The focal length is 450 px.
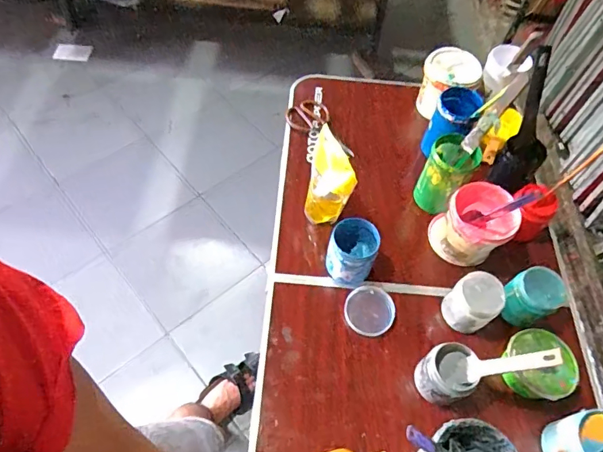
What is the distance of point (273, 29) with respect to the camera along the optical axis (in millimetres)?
2182

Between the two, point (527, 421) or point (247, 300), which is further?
point (247, 300)

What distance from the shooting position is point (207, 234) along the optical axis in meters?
1.717

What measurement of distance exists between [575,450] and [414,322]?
0.304m

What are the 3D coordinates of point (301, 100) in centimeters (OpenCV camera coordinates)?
(0.0, -31.9, 113.8)

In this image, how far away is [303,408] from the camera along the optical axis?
0.760 m

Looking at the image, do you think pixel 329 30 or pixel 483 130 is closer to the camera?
pixel 483 130

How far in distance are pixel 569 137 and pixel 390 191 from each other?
1.214 meters

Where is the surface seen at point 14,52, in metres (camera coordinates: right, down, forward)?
(-1.491, -0.904, 2.333)

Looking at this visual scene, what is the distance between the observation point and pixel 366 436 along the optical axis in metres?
0.734

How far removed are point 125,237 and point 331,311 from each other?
1245 mm

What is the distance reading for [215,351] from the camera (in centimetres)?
142.9

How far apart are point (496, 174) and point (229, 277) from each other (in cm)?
95.6

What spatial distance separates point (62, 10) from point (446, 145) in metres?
2.012

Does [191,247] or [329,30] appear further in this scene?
[329,30]

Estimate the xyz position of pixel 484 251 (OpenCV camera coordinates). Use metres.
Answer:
(0.342, 0.047, 0.839)

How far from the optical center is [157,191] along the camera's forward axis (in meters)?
1.963

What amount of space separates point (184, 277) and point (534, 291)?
1.169 m

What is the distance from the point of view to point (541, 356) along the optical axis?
25.09 inches

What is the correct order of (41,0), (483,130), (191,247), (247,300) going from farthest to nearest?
(41,0), (191,247), (247,300), (483,130)

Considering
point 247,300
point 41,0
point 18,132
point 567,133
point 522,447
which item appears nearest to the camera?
point 522,447

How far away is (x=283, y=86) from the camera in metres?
2.300

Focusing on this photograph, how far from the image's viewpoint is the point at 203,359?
141.2 centimetres
